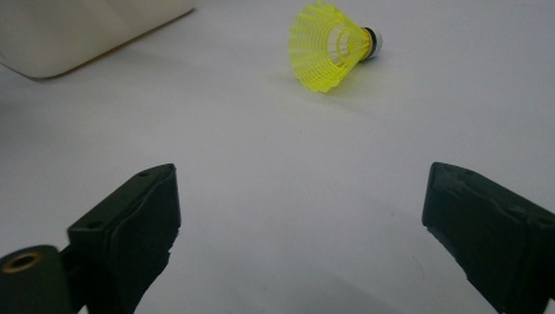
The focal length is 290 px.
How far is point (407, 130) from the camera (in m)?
0.189
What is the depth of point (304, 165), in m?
0.177
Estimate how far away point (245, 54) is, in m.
0.295
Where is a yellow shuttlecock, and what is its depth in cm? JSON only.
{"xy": [330, 42], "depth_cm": 24.8}
